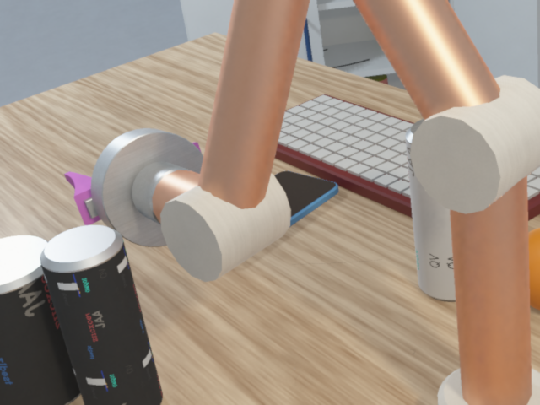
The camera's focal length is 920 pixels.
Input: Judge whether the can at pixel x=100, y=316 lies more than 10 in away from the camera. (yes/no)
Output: yes
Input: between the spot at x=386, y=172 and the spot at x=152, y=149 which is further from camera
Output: the spot at x=386, y=172
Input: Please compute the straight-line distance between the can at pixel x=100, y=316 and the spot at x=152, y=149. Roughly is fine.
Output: approx. 5 in
